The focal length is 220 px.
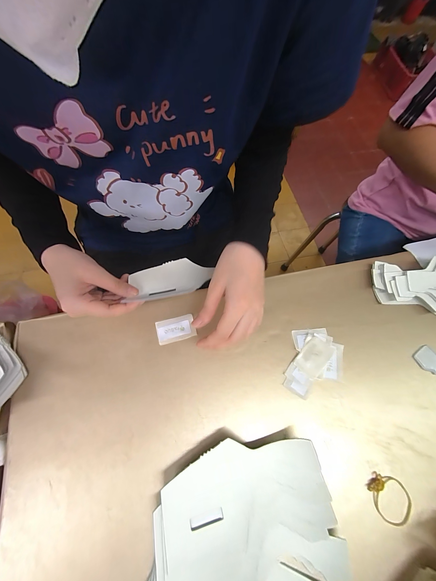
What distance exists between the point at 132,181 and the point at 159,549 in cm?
38.7

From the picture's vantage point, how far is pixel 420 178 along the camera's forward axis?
0.424m

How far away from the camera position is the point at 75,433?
0.863 ft

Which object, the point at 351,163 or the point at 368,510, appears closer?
the point at 368,510

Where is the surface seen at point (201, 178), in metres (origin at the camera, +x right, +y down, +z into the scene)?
(-0.020, -0.135, 0.260)

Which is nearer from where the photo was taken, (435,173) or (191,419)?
(191,419)

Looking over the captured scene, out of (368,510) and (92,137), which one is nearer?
(92,137)

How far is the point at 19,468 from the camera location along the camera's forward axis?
24.4 cm

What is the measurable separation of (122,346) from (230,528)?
23.7cm

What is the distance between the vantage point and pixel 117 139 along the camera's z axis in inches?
8.91

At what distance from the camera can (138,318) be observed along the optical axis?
0.313m

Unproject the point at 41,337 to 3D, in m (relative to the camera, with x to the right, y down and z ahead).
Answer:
(-0.248, 0.066, 0.303)

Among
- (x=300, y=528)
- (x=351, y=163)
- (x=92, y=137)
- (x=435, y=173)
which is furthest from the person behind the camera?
(x=351, y=163)

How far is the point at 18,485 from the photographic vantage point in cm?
23.8

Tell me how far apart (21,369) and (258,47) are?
420 mm

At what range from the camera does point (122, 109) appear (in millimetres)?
207

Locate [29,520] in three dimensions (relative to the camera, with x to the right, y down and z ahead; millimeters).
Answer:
(-201, 246, 231)

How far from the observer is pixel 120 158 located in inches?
9.46

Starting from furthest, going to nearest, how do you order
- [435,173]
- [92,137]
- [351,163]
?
[351,163]
[435,173]
[92,137]

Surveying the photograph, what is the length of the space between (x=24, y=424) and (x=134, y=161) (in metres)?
0.336

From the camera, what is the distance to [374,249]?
0.561 metres

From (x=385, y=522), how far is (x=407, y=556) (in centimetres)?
3.3

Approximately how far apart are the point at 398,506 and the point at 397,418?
9.2cm
